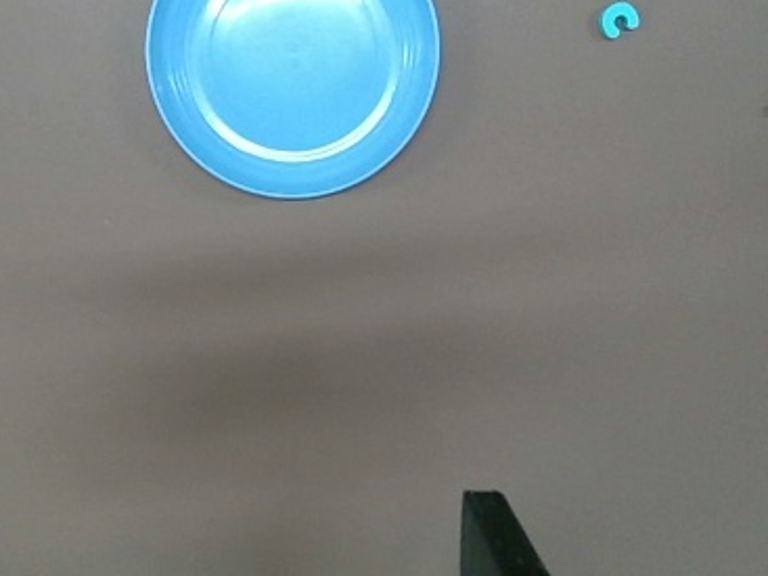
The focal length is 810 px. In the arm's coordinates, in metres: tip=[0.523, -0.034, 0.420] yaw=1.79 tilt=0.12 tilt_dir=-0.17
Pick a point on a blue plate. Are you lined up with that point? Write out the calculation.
Blue plate: at (294, 49)
Going straight down, the gripper lands at: (287, 175)
Gap right in the image ≈ 0.005 m
Gap up in the image ≈ 0.087 m
Image right, in the arm's axes = (cos(yaw), sin(yaw)) = (cos(1.79), sin(1.79)) = (-0.217, 0.976)
Image up, in the arm's axes = (-sin(yaw), cos(yaw)) = (-0.976, -0.217)
Move = gap right × image right + gap up × image up = 0.005 × (-0.217, 0.976) + 0.087 × (-0.976, -0.217) = (-0.086, -0.014) m
Target = tip + move = (0.523, -0.034) + (-0.086, -0.014) = (0.437, -0.048) m
Length of the move = √((-0.086)² + (-0.014)²) = 0.087 m
Lined up (within 0.02 m)? 0.087 ≥ 0.02, so no
